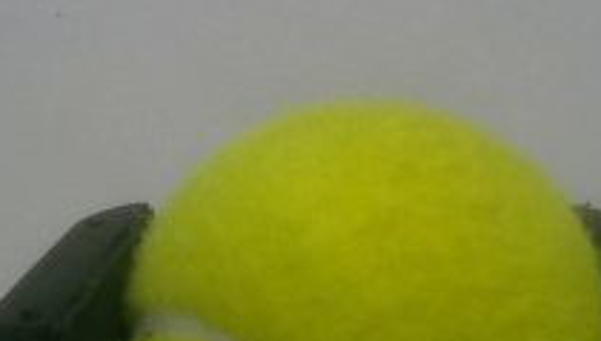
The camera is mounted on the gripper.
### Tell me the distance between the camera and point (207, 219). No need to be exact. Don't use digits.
Seventy-four millimetres.

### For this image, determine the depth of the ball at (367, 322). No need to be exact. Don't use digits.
Sixty-four millimetres.

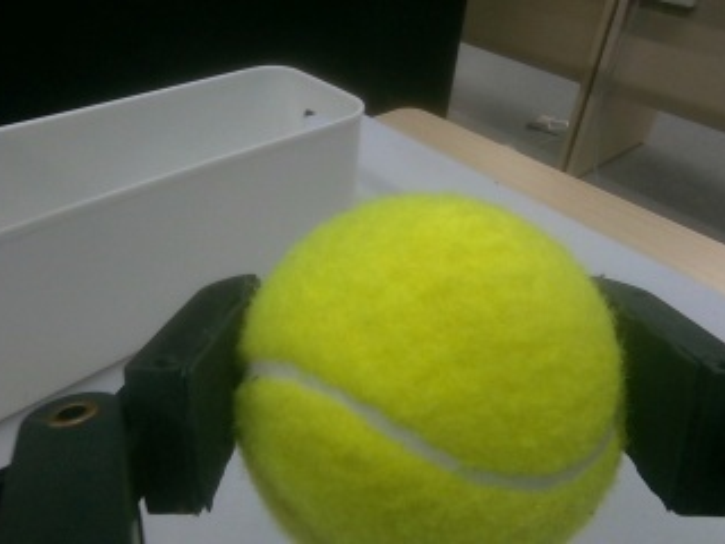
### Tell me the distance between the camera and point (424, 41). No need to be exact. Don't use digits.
One thousand two hundred seventy-four millimetres.

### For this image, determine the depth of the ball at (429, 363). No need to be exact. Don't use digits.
Fifty-seven millimetres.

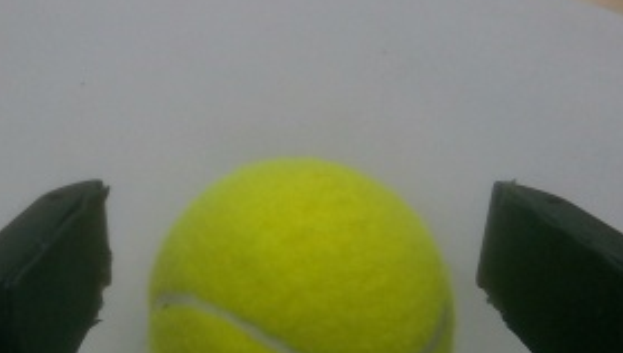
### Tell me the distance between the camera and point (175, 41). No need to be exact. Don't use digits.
Two hundred twenty-six millimetres.

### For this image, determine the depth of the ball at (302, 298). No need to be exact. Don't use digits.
Eighty-six millimetres.

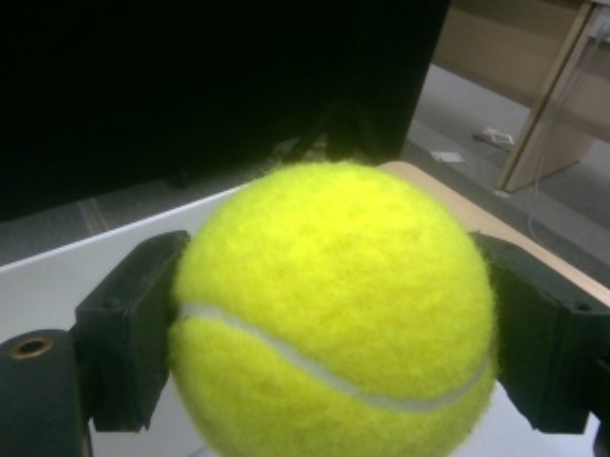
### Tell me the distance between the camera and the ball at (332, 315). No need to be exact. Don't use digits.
Fifty-six millimetres.

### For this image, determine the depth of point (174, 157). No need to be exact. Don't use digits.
One thousand two hundred fifty-four millimetres.

